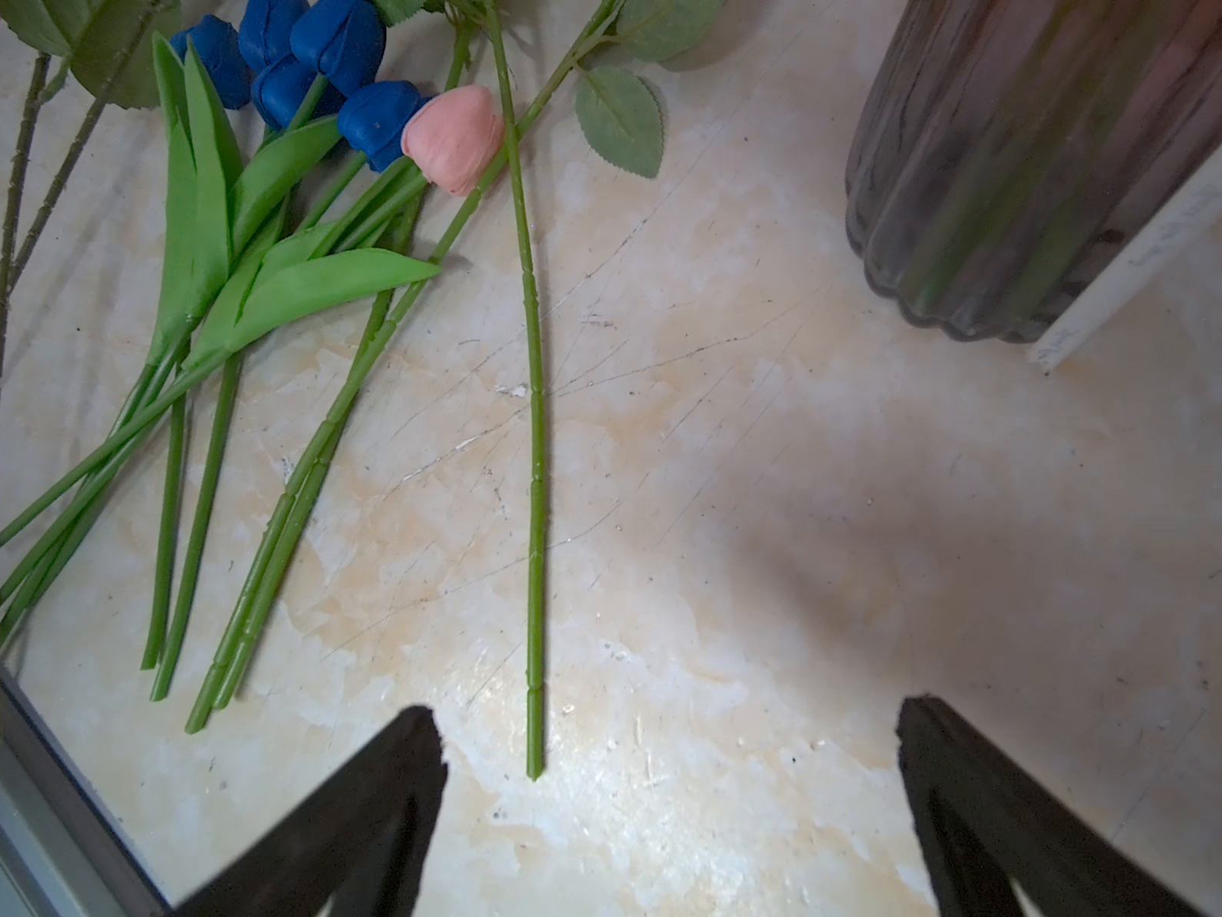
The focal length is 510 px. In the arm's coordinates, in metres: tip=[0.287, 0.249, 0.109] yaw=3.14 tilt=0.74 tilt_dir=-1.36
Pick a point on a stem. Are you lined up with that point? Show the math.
Stem: pixel (537, 556)
Where the gripper would land if it went straight down: (720, 671)
Gap right in the image ~ -0.072 m
Gap up in the image ~ 0.039 m
Image right, in the arm's axes = (cos(yaw), sin(yaw)) = (cos(3.14), sin(3.14)) = (-1.000, 0.002)
Image up, in the arm's axes = (-sin(yaw), cos(yaw)) = (-0.002, -1.000)
Move = gap right * image right + gap up * image up = -0.072 * (-1.000, 0.002) + 0.039 * (-0.002, -1.000) = (0.072, -0.039) m
New position = tip + move = (0.287, 0.249) + (0.072, -0.039) = (0.359, 0.210) m
Length of the move = sqrt(0.072**2 + (-0.039)**2) = 0.082 m
Lined up (within 0.02 m)? 0.082 >= 0.02, so no
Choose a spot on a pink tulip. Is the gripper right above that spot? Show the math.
Pink tulip: pixel (457, 134)
Where the gripper would land if it went straight down: (720, 671)
Gap right in the image ~ -0.106 m
Gap up in the image ~ 0.204 m
Image right, in the arm's axes = (cos(yaw), sin(yaw)) = (cos(3.14), sin(3.14)) = (-1.000, 0.002)
Image up, in the arm's axes = (-sin(yaw), cos(yaw)) = (-0.002, -1.000)
Move = gap right * image right + gap up * image up = -0.106 * (-1.000, 0.002) + 0.204 * (-0.002, -1.000) = (0.106, -0.204) m
New position = tip + move = (0.287, 0.249) + (0.106, -0.204) = (0.393, 0.045) m
Length of the move = sqrt(0.106**2 + (-0.204)**2) = 0.230 m
Lined up (within 0.02 m)? 0.230 >= 0.02, so no
